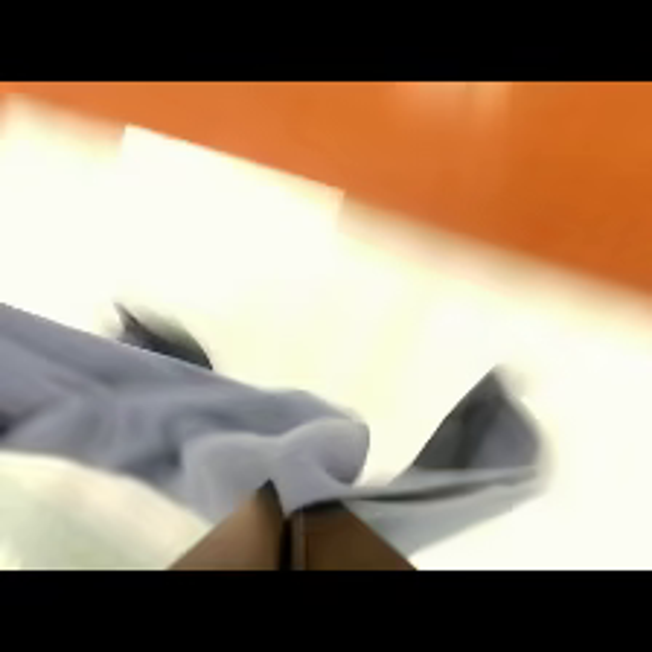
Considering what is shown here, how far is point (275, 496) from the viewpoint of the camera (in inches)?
6.94

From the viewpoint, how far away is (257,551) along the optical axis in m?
0.14

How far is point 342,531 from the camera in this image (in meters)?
0.15
